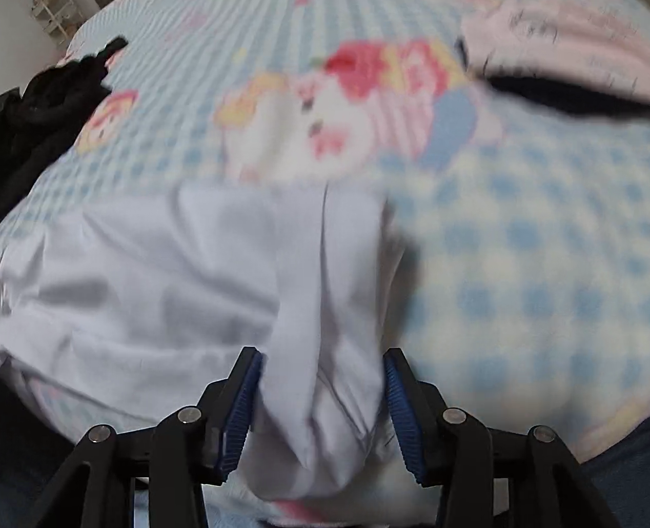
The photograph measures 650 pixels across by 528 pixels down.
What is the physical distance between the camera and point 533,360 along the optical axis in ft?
0.350

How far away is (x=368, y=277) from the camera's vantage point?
11.2 centimetres

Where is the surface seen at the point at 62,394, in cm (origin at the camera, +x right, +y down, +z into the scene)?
(-19.2, 9.4, 15.6)

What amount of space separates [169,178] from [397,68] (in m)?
0.205

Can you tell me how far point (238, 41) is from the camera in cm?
31.2

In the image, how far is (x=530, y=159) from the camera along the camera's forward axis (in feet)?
0.459

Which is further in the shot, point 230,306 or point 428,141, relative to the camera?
point 428,141

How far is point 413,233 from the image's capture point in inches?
5.82

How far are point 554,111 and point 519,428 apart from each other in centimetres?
21.9

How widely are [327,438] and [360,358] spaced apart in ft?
0.101

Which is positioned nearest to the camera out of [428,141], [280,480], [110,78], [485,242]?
[280,480]

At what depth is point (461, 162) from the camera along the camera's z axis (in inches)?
5.93

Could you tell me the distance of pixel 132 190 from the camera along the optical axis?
0.695 ft

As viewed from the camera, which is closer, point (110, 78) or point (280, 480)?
point (280, 480)

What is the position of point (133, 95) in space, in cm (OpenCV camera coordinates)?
(-24.7, -22.3, 31.3)

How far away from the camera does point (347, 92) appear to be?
0.220 meters

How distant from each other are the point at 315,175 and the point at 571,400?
178 millimetres

